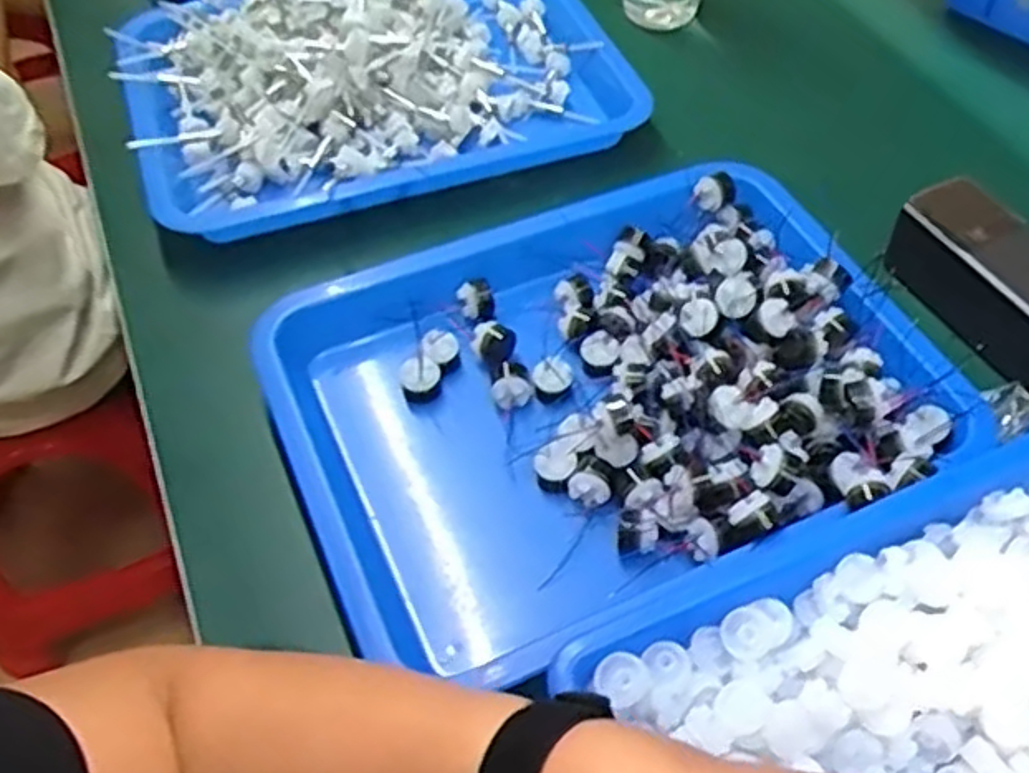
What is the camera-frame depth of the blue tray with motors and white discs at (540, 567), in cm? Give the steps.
Opposite edges: (339, 614), (966, 377)
Actual size across the view ≈ 35.7 cm
Size in pixels = √((966 − 339)² + (614 − 377)²) = 670 px
Focal length ≈ 940 px
Distance from the camera = focal length × actual size ÷ size in pixels = 940 × 35.7 ÷ 670 = 50.1 cm
